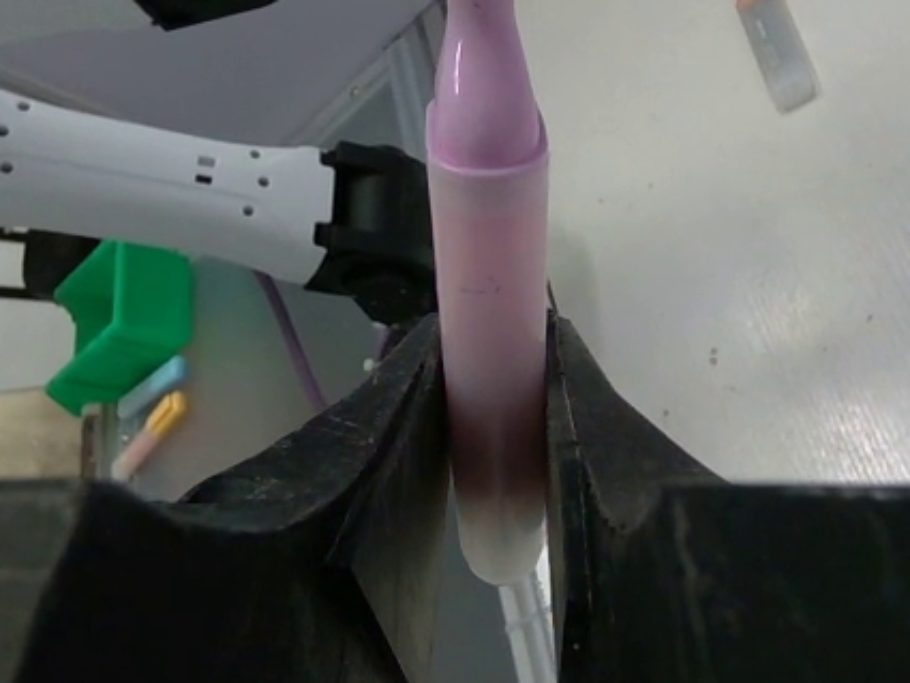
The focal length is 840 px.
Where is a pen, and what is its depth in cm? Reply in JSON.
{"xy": [484, 133], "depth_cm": 9.3}
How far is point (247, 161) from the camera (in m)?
0.438
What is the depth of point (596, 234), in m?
0.532
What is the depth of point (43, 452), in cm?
136.8
